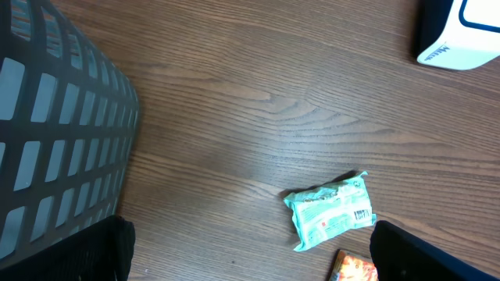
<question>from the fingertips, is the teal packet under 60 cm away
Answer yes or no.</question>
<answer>yes</answer>
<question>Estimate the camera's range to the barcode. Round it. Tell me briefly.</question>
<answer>Looks like 34 cm.</answer>
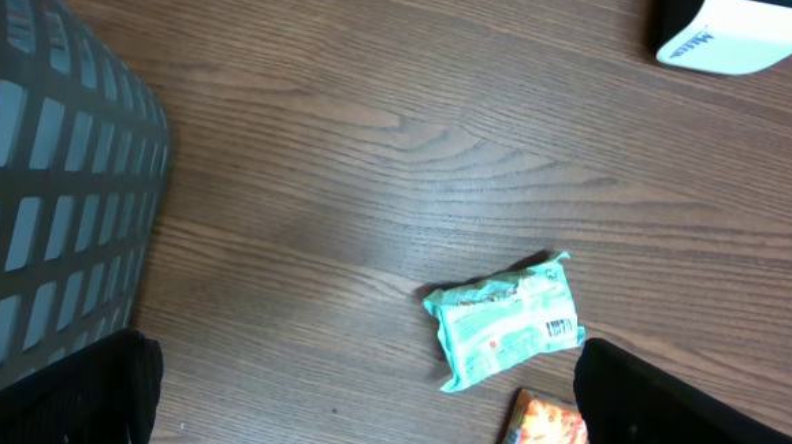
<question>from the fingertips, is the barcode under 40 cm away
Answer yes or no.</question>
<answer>yes</answer>
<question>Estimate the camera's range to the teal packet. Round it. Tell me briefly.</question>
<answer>Looks like 33 cm.</answer>
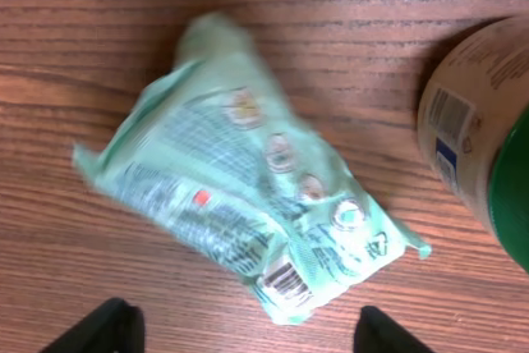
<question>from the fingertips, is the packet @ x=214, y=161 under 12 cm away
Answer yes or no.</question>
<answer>yes</answer>
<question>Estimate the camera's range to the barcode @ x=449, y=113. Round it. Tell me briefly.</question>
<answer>Looks like 13 cm.</answer>
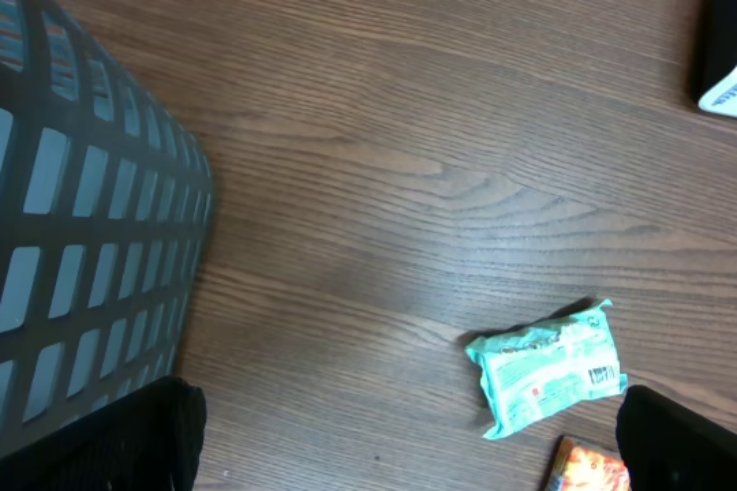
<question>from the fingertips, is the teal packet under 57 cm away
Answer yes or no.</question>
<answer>yes</answer>
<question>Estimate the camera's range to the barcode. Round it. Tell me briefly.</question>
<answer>Looks like 34 cm.</answer>
